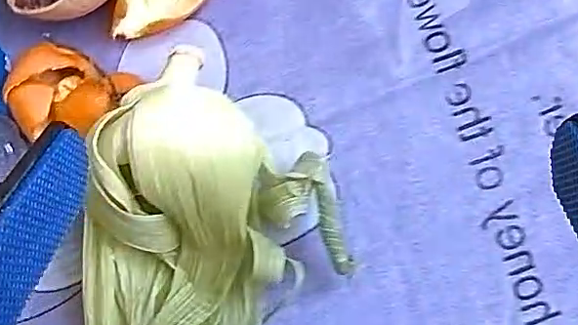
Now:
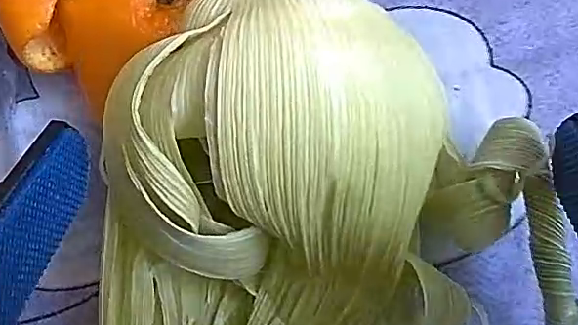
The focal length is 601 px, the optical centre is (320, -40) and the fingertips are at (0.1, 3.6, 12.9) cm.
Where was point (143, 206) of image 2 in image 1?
[103, 203]
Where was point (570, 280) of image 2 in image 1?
[340, 240]
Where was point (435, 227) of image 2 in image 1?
[269, 215]
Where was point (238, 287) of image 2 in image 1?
[164, 262]
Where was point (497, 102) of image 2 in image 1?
[310, 146]
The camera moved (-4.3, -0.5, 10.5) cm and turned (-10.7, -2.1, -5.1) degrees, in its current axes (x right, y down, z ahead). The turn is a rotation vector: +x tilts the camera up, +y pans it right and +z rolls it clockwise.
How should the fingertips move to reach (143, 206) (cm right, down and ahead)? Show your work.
In image 1: (103, 203)
Lens distortion: too large to triangulate
Depth ≈ 11.0 cm
Right of the camera ≈ -3.6 cm
Down from the camera ≈ 4.9 cm
Offset = (right, down, depth) - fingertips = (-3.6, 4.9, 11.0) - (0.1, 3.6, 12.9) = (-3.7, 1.3, -1.9) cm
Would the fingertips close on that exact spot? maybe
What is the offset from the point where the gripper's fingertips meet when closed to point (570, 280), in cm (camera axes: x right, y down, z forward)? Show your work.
In image 1: (340, 240)
Lens distortion: too large to triangulate
Depth ≈ 11.0 cm
Right of the camera ≈ 5.5 cm
Down from the camera ≈ 7.0 cm
Offset = (right, down, depth) - fingertips = (5.5, 7.0, 11.0) - (0.1, 3.6, 12.9) = (5.4, 3.4, -1.9) cm
Would the fingertips close on that exact spot? no
